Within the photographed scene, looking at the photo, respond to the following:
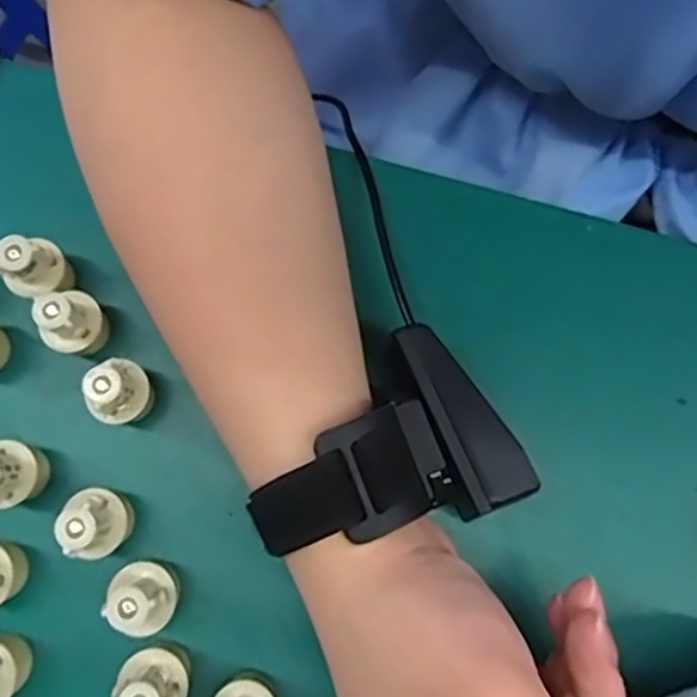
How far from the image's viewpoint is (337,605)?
21.9cm

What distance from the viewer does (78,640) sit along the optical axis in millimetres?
280

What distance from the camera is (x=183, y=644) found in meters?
0.28

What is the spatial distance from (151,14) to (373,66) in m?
0.19

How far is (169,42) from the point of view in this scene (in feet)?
0.81

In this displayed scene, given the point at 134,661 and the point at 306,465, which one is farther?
the point at 134,661

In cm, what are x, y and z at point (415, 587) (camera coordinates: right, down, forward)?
(1.8, 6.6, 21.5)

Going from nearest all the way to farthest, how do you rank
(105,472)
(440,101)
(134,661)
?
(134,661), (105,472), (440,101)

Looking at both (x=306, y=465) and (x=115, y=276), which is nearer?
(x=306, y=465)

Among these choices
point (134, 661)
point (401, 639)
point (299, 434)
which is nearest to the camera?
point (401, 639)

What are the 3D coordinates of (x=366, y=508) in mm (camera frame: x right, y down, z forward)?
(5, 47, 226)

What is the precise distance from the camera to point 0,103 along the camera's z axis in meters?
0.31

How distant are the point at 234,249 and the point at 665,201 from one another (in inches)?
9.24

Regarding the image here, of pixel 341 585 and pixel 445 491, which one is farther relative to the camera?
pixel 445 491

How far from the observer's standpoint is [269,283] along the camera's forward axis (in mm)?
237

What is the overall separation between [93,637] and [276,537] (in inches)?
3.81

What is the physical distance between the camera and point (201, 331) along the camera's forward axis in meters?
0.24

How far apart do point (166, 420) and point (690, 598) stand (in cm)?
21.2

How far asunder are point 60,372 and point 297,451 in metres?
0.12

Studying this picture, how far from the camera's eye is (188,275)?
238 mm

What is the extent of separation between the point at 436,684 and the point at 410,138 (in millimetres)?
259

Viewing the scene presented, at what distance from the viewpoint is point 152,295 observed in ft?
0.81

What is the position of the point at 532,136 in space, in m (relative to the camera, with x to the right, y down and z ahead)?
(0.090, -0.105, 0.358)
